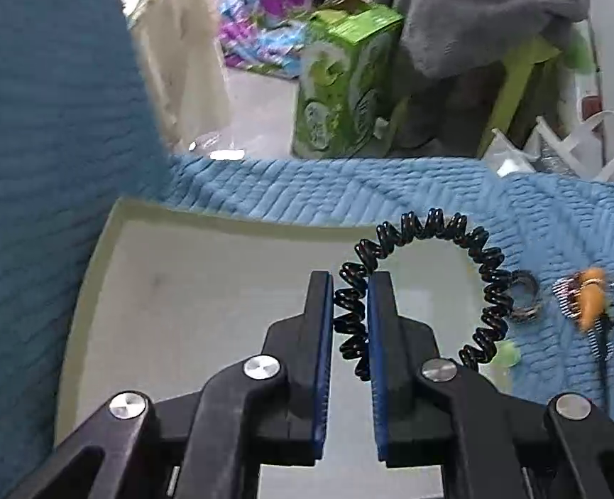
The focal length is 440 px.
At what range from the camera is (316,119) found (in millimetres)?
856

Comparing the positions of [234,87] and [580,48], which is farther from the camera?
[234,87]

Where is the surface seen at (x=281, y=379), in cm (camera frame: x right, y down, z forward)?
(-0.5, 2.5, 8.2)

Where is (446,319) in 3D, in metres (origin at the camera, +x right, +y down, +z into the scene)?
(0.082, 0.044, 0.250)

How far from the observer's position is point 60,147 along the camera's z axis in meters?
0.225

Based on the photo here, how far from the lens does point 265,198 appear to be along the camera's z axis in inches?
16.19

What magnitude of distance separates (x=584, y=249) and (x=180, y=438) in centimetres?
44.8

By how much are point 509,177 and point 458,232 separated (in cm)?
37.1

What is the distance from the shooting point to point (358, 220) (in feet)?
1.322

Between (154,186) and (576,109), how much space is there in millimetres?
793

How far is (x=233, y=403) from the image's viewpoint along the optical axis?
0.075 meters

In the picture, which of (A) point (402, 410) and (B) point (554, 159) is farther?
(B) point (554, 159)

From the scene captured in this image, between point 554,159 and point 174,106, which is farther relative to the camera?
point 554,159

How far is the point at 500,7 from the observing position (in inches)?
22.00

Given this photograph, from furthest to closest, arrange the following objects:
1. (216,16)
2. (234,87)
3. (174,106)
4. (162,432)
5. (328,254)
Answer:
1. (234,87)
2. (216,16)
3. (174,106)
4. (328,254)
5. (162,432)

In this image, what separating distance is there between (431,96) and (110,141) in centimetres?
74.6

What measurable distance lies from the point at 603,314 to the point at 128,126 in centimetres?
45.3

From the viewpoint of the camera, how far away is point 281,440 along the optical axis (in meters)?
0.073

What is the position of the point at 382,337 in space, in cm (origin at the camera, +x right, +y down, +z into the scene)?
(1.6, 2.0, 9.4)

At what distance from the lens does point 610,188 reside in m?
0.452

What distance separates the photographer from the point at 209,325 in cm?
33.8

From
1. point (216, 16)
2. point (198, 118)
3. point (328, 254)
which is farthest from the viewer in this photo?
point (198, 118)

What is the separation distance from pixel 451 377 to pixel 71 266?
238 mm
